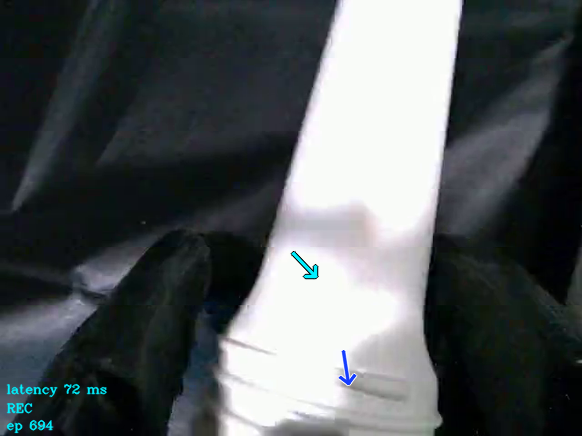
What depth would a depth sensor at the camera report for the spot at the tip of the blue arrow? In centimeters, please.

~7.0 centimetres

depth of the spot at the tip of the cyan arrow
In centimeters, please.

~7.8 centimetres

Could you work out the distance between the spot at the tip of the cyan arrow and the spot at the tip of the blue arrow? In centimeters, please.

~2.2 centimetres

